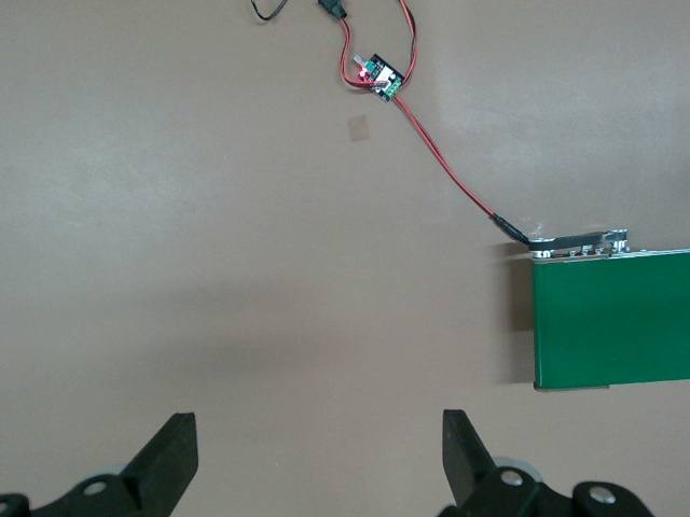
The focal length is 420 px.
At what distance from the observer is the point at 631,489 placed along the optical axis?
569 millimetres

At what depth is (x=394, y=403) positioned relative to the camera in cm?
56.6

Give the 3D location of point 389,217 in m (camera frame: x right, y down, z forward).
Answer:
(0.053, -0.059, 0.533)

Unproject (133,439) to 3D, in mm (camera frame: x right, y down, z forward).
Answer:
(-307, 252, 590)

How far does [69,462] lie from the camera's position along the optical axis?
1.967 ft

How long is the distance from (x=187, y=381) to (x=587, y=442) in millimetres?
553

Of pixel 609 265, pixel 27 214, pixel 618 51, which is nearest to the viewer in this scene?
pixel 609 265

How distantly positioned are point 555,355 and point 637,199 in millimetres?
226

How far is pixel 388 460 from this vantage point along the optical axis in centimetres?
57.7

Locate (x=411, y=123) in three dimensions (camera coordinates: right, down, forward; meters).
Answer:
(0.078, -0.174, 0.517)

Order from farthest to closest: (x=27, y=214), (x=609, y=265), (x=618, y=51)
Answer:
(x=27, y=214), (x=618, y=51), (x=609, y=265)

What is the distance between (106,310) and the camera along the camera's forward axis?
1.858 feet

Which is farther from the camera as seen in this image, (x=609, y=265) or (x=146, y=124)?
(x=146, y=124)

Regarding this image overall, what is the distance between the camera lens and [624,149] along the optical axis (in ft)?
1.67

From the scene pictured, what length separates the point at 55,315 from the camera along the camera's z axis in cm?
57.0

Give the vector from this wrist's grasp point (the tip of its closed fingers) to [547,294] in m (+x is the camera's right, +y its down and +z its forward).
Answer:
(0.235, -0.027, 0.306)

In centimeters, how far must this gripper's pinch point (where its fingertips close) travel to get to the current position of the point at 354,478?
48.4

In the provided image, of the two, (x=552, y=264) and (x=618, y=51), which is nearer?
(x=552, y=264)

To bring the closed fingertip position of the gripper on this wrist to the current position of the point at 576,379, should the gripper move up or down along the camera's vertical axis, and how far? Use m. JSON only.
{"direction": "down", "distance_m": 0.072}

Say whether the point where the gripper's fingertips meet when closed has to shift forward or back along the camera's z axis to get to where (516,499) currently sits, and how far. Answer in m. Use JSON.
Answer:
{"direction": "back", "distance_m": 0.068}

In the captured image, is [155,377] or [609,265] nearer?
[609,265]

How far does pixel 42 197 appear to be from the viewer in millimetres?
549

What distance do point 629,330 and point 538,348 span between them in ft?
0.33

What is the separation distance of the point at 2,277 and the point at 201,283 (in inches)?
10.90

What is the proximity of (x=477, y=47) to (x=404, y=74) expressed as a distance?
0.302 feet

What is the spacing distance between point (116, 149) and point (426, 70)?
40.6 centimetres

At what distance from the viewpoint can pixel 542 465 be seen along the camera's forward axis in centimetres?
57.0
